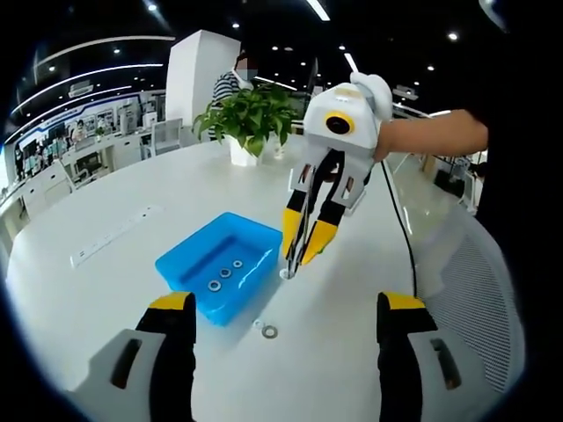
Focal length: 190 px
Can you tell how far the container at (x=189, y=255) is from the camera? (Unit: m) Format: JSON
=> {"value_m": 0.256}
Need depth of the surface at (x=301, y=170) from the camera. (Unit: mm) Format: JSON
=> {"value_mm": 198}
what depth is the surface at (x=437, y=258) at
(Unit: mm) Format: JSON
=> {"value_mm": 273}
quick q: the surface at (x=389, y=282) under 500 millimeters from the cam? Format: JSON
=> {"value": true}
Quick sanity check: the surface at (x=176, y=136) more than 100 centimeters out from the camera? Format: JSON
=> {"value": true}
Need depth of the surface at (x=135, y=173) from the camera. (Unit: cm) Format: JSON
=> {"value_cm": 60.0}
